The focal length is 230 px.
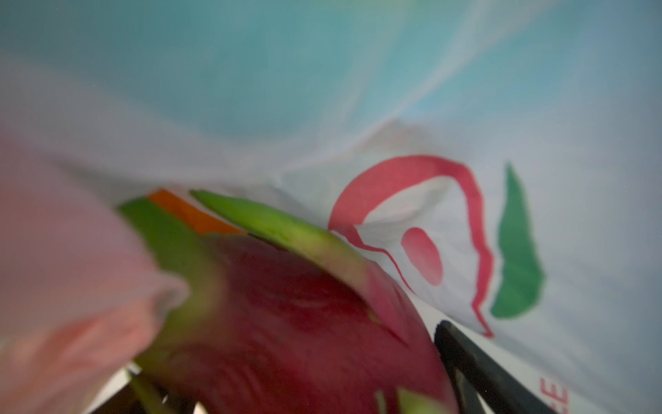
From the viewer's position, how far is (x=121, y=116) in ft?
0.37

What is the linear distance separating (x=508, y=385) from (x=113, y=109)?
0.18 meters

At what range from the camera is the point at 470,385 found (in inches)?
3.16

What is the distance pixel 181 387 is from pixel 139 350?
24 mm

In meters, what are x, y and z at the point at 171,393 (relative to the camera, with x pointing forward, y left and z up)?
(0.068, 0.044, -0.053)

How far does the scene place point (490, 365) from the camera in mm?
70

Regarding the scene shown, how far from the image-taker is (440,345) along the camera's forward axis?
91 millimetres

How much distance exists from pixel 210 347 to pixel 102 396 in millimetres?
77

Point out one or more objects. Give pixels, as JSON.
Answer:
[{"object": "dragon fruit", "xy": [286, 323]}]

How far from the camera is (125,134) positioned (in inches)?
4.47

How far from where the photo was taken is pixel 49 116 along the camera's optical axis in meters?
0.10

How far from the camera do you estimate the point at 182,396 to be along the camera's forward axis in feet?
0.22

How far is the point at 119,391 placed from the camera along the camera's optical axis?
0.199 ft

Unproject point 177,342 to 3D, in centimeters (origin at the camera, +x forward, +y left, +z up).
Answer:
(7.7, 4.8, -4.4)
